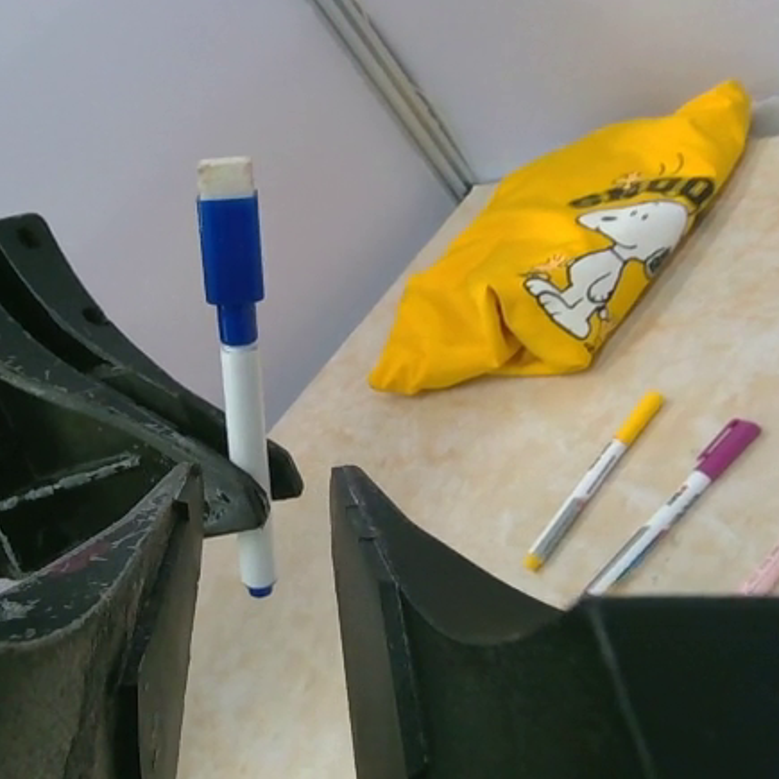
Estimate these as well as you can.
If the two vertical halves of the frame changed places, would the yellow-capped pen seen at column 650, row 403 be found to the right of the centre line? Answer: no
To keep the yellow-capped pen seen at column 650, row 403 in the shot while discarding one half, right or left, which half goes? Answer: left
